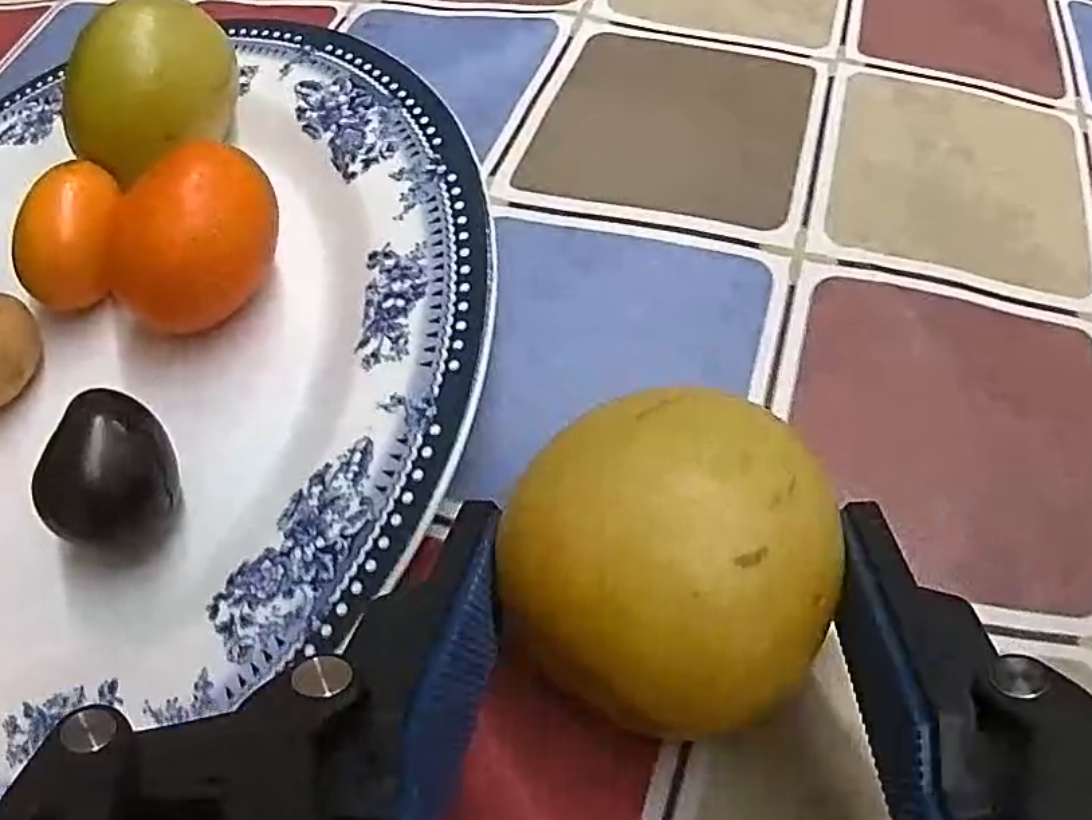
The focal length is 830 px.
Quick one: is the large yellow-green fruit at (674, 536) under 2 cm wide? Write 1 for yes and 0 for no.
0

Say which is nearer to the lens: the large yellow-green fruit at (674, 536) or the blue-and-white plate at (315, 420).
the large yellow-green fruit

